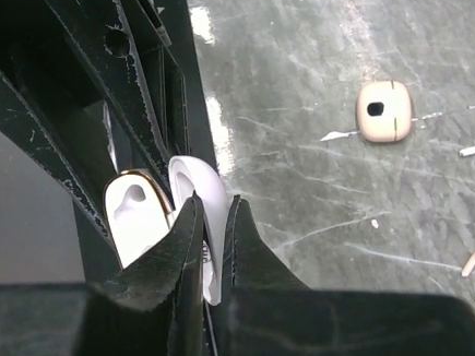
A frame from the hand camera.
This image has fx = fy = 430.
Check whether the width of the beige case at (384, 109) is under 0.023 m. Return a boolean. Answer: false
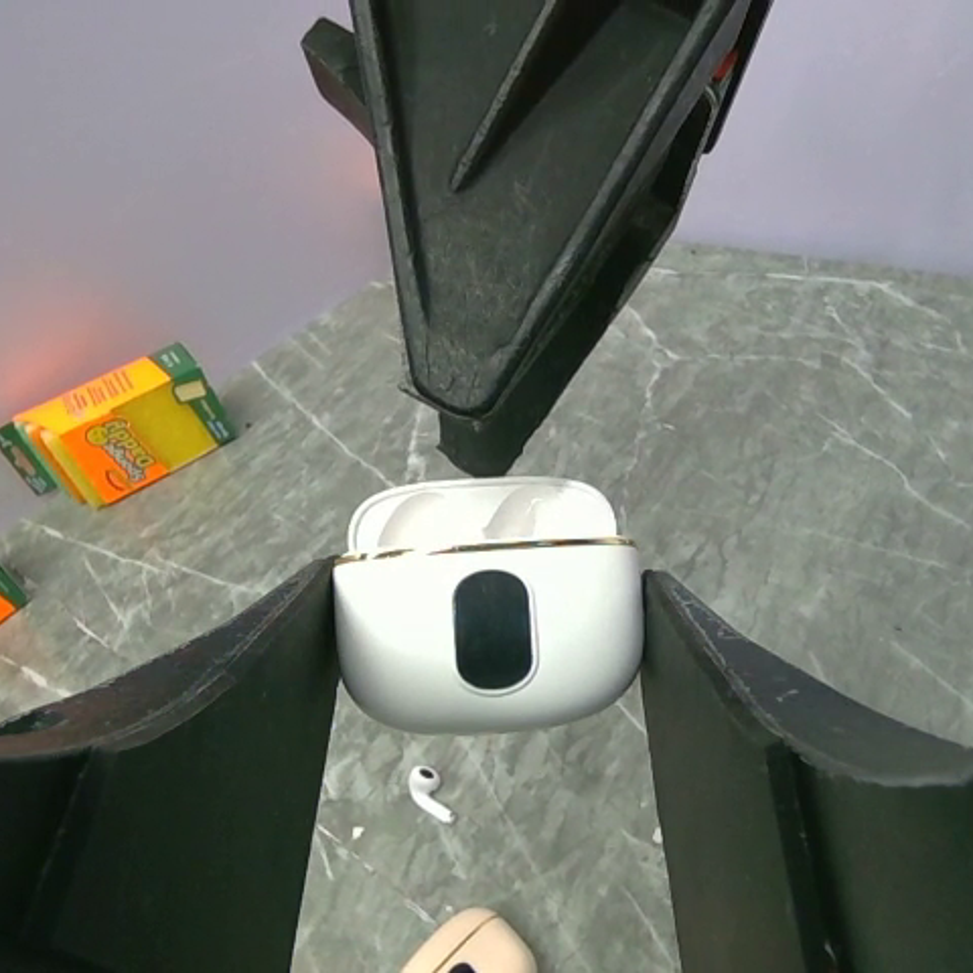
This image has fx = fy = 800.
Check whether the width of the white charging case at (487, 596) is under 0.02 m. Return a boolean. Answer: false
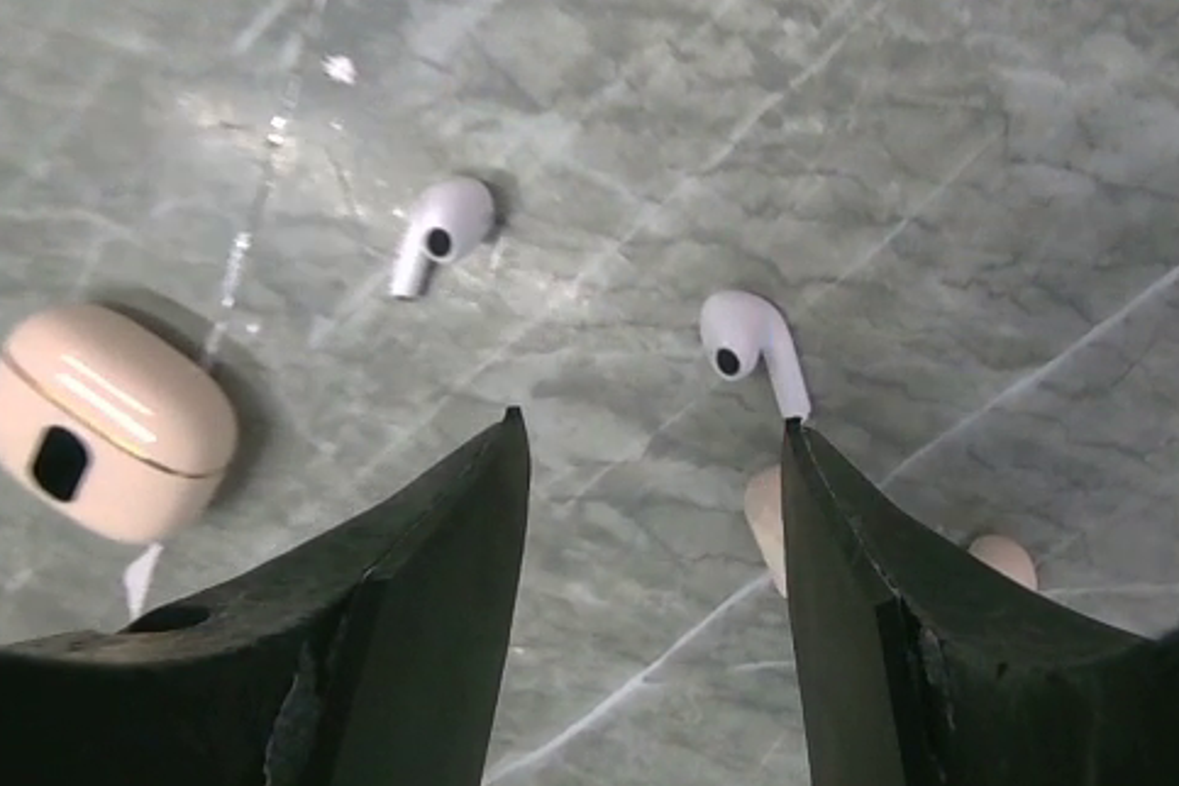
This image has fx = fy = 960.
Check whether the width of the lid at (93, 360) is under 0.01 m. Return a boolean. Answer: false
